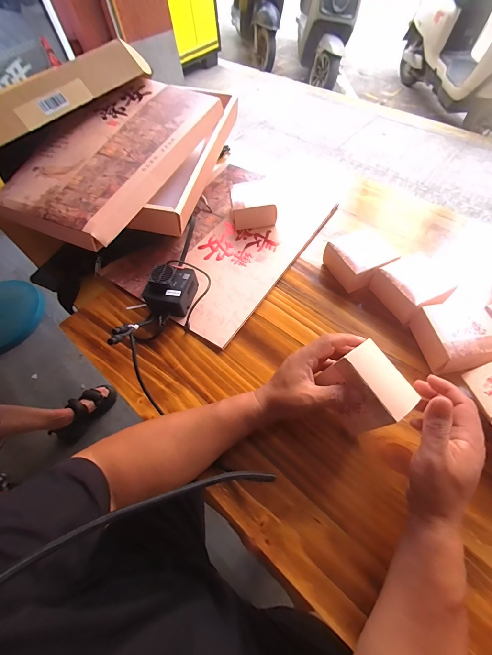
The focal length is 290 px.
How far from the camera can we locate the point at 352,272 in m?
0.488

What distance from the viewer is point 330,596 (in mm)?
319

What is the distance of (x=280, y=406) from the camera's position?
35.0 centimetres

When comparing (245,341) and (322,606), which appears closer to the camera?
(322,606)

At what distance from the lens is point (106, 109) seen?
612 mm

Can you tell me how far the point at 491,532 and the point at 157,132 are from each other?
795 millimetres

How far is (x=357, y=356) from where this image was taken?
12.79 inches

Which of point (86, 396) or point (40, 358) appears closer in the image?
point (86, 396)

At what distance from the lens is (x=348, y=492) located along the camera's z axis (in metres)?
0.370

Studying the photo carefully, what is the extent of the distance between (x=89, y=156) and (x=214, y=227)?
0.871 feet

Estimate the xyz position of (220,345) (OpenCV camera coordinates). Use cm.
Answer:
(-4.2, 3.0, 48.6)

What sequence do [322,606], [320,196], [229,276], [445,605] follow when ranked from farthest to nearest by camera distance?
1. [320,196]
2. [229,276]
3. [322,606]
4. [445,605]

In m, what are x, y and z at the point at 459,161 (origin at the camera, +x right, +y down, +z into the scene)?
(1.481, -1.152, 2.040)

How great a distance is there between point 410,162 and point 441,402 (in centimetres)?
243.0

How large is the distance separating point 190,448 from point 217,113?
0.661 m

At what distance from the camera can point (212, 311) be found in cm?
52.3

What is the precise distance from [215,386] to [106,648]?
11.08 inches

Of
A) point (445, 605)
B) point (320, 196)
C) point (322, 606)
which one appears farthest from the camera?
point (320, 196)

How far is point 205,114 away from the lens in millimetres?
609

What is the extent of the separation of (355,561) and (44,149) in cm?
85.0

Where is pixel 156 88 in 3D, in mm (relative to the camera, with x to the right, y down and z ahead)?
(-196, -522, 643)

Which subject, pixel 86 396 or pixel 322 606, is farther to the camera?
pixel 86 396

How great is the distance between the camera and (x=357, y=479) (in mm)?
375
